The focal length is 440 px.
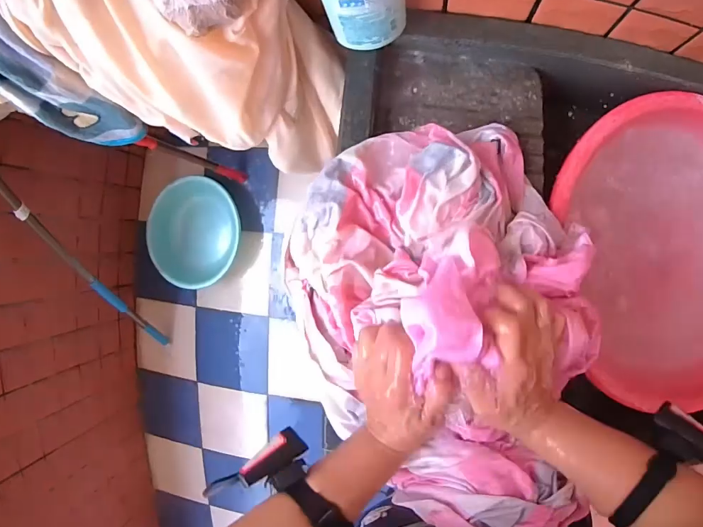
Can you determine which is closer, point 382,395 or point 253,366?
point 382,395

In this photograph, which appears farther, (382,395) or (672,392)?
(672,392)

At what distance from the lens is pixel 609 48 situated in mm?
420

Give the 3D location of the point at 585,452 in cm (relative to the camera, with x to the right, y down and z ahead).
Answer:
(19.2, 16.6, 30.7)

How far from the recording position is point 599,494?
29.1cm

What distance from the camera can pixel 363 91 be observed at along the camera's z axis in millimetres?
462

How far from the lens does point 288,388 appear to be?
1.27 m

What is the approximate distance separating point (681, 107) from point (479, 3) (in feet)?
1.02

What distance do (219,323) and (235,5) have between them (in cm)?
111.7

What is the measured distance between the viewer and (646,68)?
1.363 ft

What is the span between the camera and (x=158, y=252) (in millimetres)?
1199

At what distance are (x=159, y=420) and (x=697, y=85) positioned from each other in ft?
5.20

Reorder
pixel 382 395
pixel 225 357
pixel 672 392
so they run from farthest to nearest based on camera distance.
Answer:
pixel 225 357 → pixel 672 392 → pixel 382 395

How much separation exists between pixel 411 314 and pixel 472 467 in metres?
0.16

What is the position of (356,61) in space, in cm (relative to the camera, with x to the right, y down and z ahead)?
(0.0, -23.0, 46.2)

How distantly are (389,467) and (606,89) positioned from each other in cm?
51.4

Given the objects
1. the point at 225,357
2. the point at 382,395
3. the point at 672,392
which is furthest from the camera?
the point at 225,357

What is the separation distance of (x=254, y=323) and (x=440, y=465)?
3.096 ft

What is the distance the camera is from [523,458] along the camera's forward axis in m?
0.37

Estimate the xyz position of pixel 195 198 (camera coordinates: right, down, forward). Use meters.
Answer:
(-0.460, -0.182, 1.207)

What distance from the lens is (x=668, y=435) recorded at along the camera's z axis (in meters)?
0.28

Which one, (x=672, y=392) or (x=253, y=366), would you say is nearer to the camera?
(x=672, y=392)

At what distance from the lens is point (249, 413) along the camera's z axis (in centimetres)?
183.0
